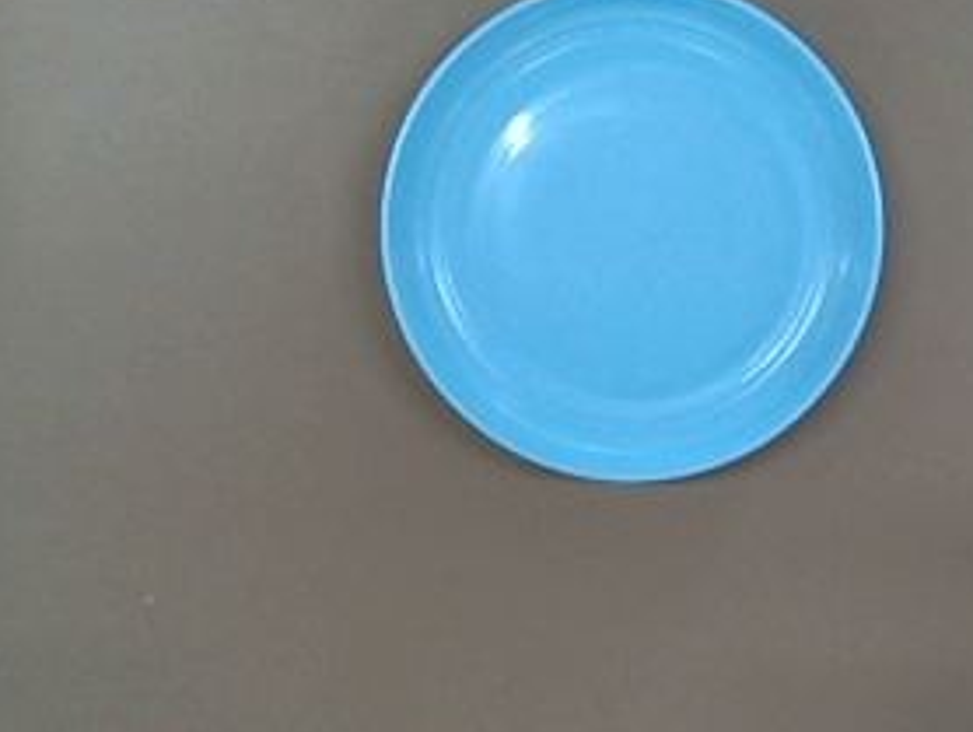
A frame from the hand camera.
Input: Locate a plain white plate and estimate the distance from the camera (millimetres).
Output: not visible
Input: Where in the image can you see the blue plate?
Output: <631, 229>
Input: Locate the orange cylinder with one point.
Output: orange cylinder not found
